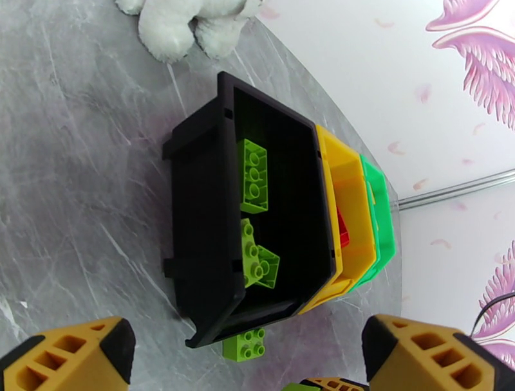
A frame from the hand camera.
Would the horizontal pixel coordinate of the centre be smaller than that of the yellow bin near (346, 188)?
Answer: yes
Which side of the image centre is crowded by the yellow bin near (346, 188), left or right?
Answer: right
